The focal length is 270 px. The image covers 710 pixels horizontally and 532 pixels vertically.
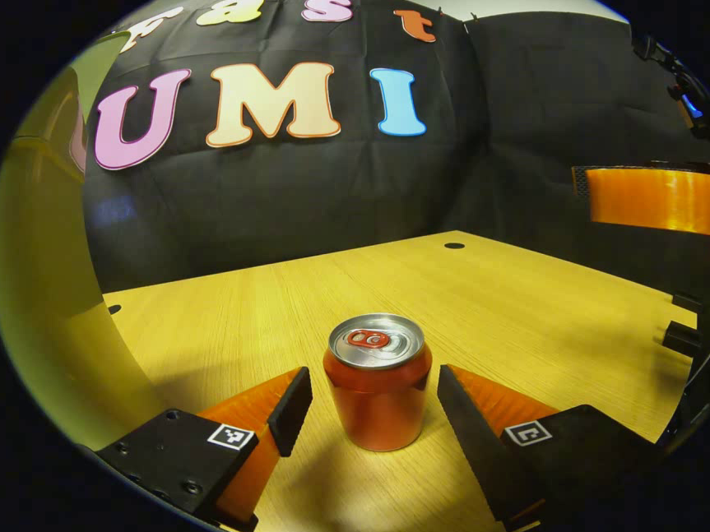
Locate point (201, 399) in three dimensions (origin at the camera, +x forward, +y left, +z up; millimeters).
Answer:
(187, 150, -145)

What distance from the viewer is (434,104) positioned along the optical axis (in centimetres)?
63.0

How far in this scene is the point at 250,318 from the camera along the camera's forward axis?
353 millimetres

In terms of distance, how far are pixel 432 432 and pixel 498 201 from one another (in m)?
0.716

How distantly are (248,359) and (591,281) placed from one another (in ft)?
1.942

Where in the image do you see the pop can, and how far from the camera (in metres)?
[378,386], 0.108 metres

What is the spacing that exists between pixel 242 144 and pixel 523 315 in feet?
2.249

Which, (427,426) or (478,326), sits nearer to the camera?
(427,426)

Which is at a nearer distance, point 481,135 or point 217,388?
point 217,388

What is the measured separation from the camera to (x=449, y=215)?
0.770m

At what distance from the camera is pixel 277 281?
50.1 centimetres

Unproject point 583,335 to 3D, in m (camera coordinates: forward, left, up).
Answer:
(0.217, -0.280, -0.103)

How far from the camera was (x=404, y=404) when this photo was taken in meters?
0.116

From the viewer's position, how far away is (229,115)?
1.571 feet

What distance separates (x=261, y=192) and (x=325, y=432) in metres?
0.578

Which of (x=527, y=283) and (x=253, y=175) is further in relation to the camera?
(x=253, y=175)

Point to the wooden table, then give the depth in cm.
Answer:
(506, 288), 38.5 cm

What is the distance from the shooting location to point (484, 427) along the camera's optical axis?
0.071 meters

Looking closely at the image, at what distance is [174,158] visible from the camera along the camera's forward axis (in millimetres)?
467
